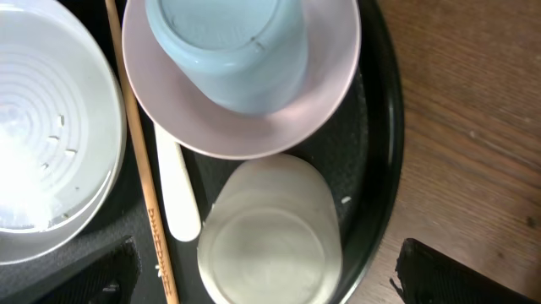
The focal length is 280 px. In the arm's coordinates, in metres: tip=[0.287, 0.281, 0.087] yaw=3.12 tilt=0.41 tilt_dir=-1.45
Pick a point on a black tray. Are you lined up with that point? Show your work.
Black tray: pixel (352, 150)
Spot straight below the gripper: (268, 247)
Gap right in the picture ≈ 0.050 m
Gap up in the picture ≈ 0.033 m
Picture right, in the arm's axes = (cos(yaw), sin(yaw)) = (cos(3.12), sin(3.12)) = (-1.000, 0.022)
Picture up, in the arm's axes = (-sin(yaw), cos(yaw)) = (-0.022, -1.000)
Move = gap right × picture right + gap up × picture up = 0.050 × (-1.000, 0.022) + 0.033 × (-0.022, -1.000) = (-0.051, -0.032) m
New position = tip + move = (0.287, 0.281) + (-0.051, -0.032) = (0.236, 0.249) m
Length of the move = √((-0.051)² + (-0.032)²) = 0.060 m
Lined up (within 0.02 m)? 0.060 ≥ 0.02, so no
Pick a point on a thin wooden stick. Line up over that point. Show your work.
Thin wooden stick: pixel (132, 111)
Spot straight below the gripper: (268, 247)
Gap right in the picture ≈ -0.096 m
Gap up in the picture ≈ 0.059 m
Picture right, in the arm's axes = (cos(yaw), sin(yaw)) = (cos(3.12), sin(3.12)) = (-1.000, 0.022)
Picture up, in the arm's axes = (-sin(yaw), cos(yaw)) = (-0.022, -1.000)
Move = gap right × picture right + gap up × picture up = -0.096 × (-1.000, 0.022) + 0.059 × (-0.022, -1.000) = (0.095, -0.061) m
New position = tip + move = (0.287, 0.281) + (0.095, -0.061) = (0.382, 0.220) m
Length of the move = √(0.095² + (-0.061)²) = 0.113 m
Already lined up (within 0.02 m)? 0.113 ≥ 0.02, so no
